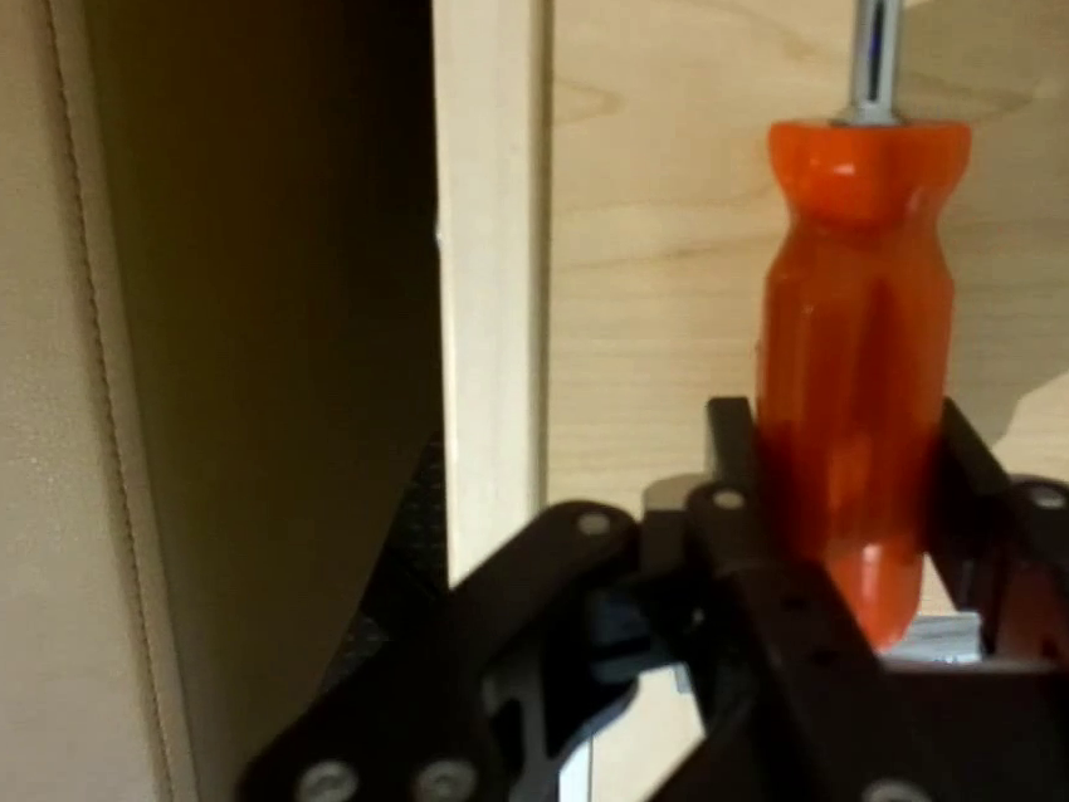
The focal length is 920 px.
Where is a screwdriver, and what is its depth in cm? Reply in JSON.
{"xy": [859, 288], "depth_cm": 13.5}
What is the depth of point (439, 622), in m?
0.100
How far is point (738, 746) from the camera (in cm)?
8.6
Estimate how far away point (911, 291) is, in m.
0.136
